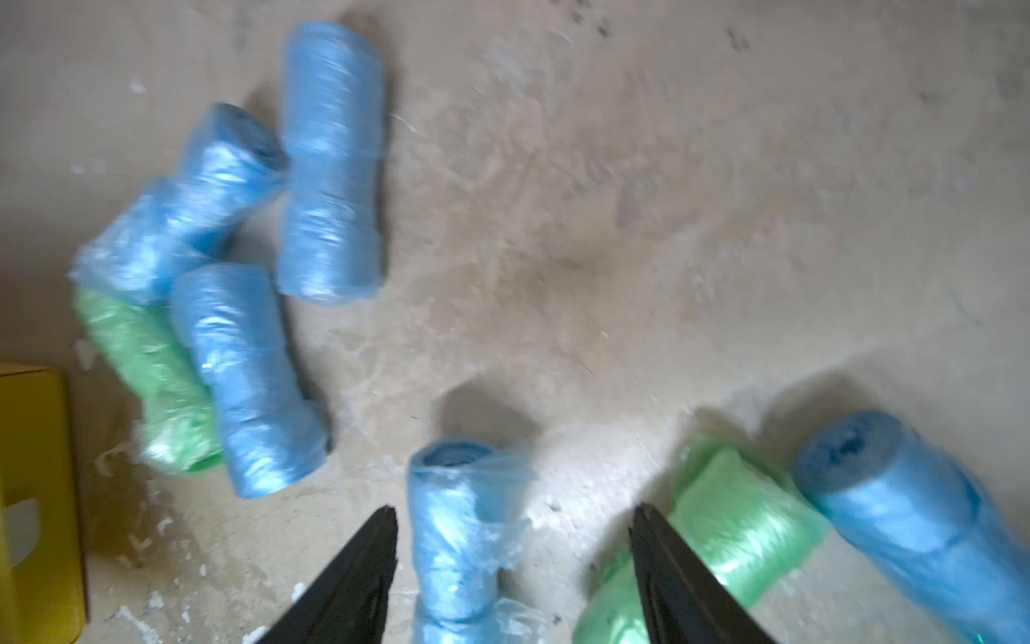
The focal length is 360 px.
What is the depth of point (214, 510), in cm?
22.3
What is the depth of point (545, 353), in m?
0.161
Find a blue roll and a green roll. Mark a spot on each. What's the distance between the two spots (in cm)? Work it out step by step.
Blue roll: at (454, 530), depth: about 14.0 cm
Green roll: at (725, 530), depth: about 12.1 cm
Offset in the image plane: about 9.4 cm
Depth offset = 14.0 - 12.1 = 1.9 cm
Total distance = sqrt(offset in the image plane^2 + depth offset^2) = sqrt(9.4^2 + 1.9^2) = 9.6 cm
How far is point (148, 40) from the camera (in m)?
0.207
